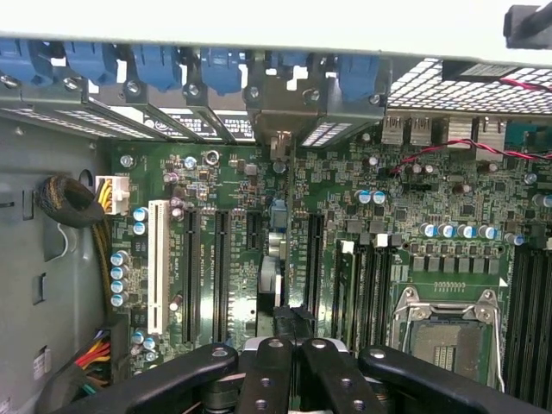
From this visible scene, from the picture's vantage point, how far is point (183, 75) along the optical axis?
109mm

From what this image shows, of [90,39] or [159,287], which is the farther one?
[159,287]

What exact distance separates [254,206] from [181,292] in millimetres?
76

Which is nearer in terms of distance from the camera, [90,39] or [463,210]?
[90,39]

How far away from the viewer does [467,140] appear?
0.17 meters

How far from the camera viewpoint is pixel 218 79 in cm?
10.4

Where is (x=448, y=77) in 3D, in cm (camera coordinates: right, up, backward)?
(5.0, 3.9, -9.8)

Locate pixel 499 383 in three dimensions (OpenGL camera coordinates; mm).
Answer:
(159, -122, -237)

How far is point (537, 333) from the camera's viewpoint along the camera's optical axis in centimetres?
23.6

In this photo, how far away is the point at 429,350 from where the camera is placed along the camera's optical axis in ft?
0.77

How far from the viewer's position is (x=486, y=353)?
0.24m

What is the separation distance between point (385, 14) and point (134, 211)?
0.622 feet

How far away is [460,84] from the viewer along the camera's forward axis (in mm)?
141

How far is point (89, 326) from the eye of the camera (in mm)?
212

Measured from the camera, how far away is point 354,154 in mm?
224

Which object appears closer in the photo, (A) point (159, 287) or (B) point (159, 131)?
(B) point (159, 131)

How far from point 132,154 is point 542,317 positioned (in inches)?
11.86

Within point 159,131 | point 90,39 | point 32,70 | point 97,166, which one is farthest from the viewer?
point 97,166

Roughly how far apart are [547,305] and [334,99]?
0.23 metres

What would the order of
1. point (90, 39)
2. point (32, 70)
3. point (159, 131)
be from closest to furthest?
point (90, 39) < point (32, 70) < point (159, 131)

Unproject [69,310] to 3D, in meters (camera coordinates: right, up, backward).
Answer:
(-0.118, -0.057, -0.193)

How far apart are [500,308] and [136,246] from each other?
25.3cm

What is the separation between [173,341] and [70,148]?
138mm
